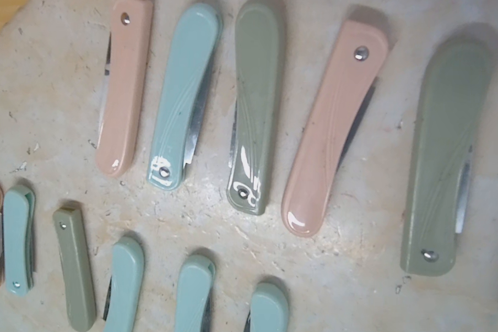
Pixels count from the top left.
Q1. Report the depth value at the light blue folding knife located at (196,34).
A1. 18.1 centimeters.

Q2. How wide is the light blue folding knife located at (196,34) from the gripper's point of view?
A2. 2.4 centimeters.

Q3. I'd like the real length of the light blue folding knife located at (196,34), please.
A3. 9.8 centimeters.

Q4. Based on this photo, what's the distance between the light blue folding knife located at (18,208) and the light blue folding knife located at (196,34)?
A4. 18.6 centimeters.

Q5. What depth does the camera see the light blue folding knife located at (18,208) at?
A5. 27.0 centimeters.

